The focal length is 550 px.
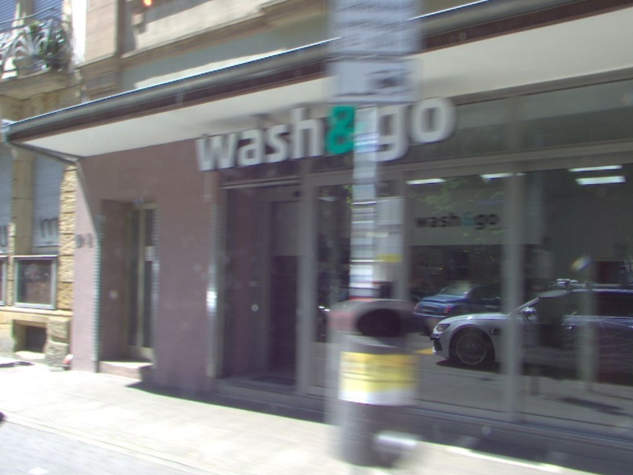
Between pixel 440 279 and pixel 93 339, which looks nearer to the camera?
pixel 93 339

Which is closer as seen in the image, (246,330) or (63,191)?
(246,330)

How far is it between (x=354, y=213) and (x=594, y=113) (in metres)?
2.49

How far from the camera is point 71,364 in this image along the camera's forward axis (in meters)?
7.72

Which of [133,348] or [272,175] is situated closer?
[272,175]

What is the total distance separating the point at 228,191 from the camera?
279 inches

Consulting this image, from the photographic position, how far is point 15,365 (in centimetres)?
792

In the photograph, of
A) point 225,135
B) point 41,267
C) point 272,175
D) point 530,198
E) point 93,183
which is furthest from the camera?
point 530,198

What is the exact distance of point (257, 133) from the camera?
18.4 feet

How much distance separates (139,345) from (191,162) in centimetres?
253

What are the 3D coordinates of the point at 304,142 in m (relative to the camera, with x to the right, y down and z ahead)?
(-0.13, -0.88, 5.28)

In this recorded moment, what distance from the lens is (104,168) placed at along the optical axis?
299 inches

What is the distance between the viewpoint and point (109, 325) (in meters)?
7.98

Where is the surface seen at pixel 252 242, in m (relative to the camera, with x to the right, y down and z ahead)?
(-0.85, 0.07, 7.16)

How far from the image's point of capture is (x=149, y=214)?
7.06 m

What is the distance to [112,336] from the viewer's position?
795cm

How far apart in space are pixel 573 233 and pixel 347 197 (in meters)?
6.53

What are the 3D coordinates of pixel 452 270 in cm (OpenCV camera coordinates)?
(244, 58, 1008)

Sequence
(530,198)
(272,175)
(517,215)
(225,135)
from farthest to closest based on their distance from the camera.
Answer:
(530,198)
(517,215)
(272,175)
(225,135)

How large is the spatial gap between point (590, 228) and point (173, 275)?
7.88m

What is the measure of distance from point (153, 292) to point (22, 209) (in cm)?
398

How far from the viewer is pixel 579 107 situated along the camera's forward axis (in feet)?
17.6

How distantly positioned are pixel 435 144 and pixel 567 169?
2270 mm
